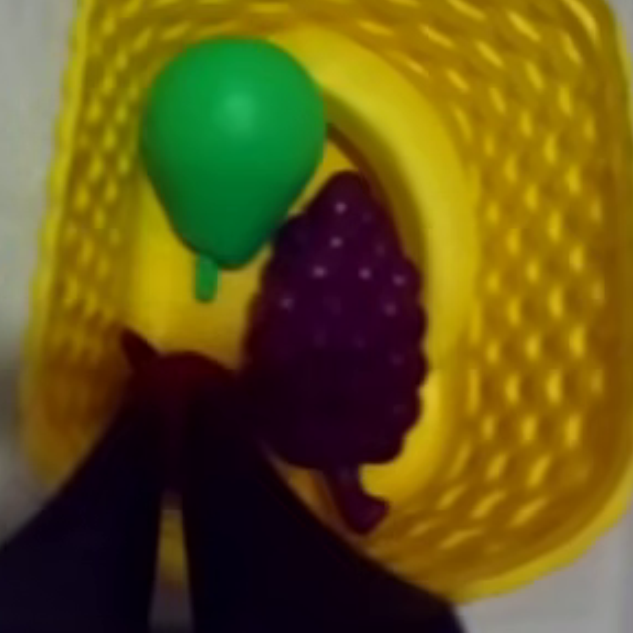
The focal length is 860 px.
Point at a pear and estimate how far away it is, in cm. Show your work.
Location: (231, 137)
Edge pixels: (198, 44), (274, 232)
Apparent size = sqrt((274 - 198)**2 + (232 - 44)**2) = 203 px
Actual size ~ 6.9 cm
Depth = focal length * actual size / apparent size = 860 * 6.9 / 203 = 29.2 cm
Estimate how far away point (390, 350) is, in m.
0.293
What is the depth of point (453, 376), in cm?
31.5
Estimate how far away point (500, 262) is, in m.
0.308
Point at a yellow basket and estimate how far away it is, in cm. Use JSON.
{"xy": [541, 93], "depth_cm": 29.4}
